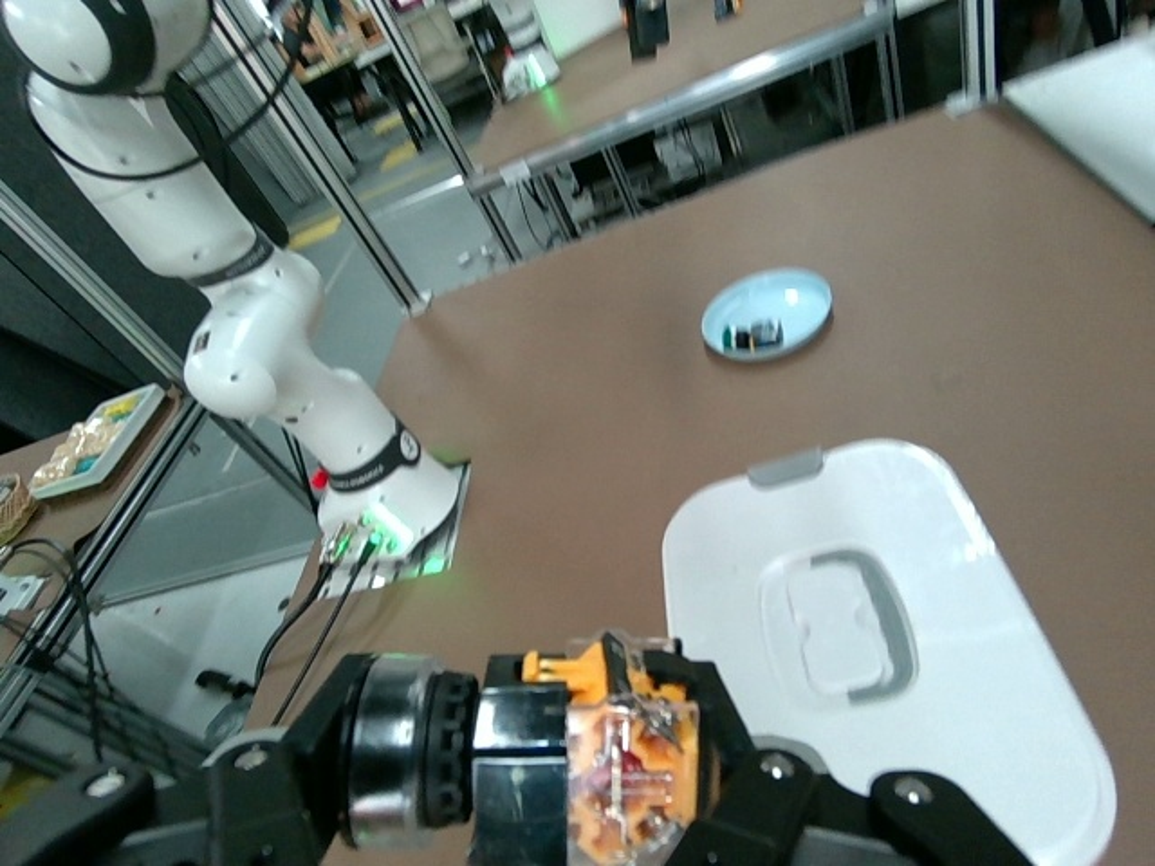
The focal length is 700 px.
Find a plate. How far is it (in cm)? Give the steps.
Pixel: (791, 296)
Edge pixels: (704, 340), (828, 290)
Size in the image = sqrt((828 - 704)**2 + (340 - 290)**2) = 134 px
Actual size ~ 18.3 cm
Depth = focal length * actual size / size in the image = 700 * 18.3 / 134 = 95.6 cm
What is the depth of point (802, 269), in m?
1.062
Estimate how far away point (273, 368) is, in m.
0.753
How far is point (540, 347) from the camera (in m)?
1.204
